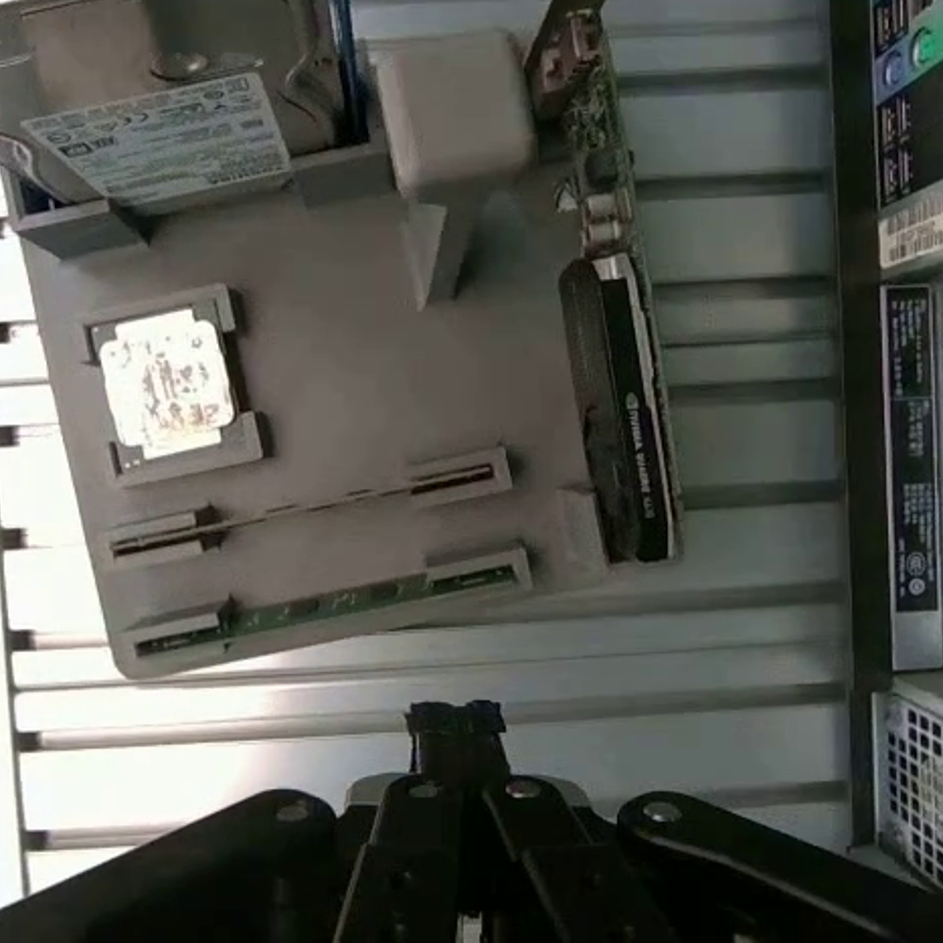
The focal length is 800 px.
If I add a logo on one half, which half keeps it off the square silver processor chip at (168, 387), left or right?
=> Right
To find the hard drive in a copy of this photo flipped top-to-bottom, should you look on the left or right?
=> Left
